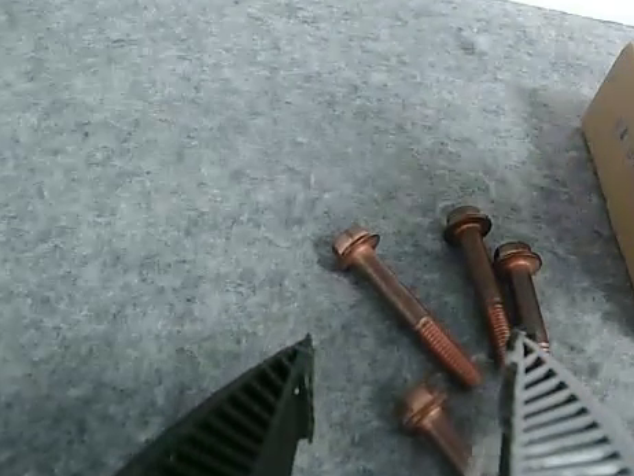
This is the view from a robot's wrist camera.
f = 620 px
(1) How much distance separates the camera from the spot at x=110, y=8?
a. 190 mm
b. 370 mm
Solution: b. 370 mm
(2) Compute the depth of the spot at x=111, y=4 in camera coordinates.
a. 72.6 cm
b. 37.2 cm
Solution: b. 37.2 cm
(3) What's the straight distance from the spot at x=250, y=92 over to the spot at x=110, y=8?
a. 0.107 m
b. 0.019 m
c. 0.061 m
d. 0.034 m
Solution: a. 0.107 m
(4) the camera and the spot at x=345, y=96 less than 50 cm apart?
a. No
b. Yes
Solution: b. Yes
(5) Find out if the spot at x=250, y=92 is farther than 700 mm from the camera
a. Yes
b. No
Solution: b. No
